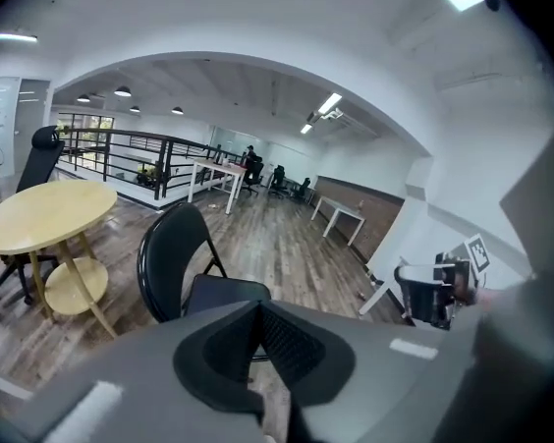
How far away does the spot at (x=155, y=259) sit from the point where this was shot? 0.24 m
the depth at the spot at (x=257, y=121)? 5.45 m
Tell me how far into the scene the spot at (x=302, y=290) sits, measured from the camera. 1.43 m
If I'm looking through this camera, how far away is the spot at (x=361, y=198)? 3.48 m
How far is the spot at (x=344, y=128) from where the picture was taken? 4.62 m
Quick one: the spot at (x=384, y=178) or the spot at (x=249, y=289), which is farther out from the camera? the spot at (x=384, y=178)
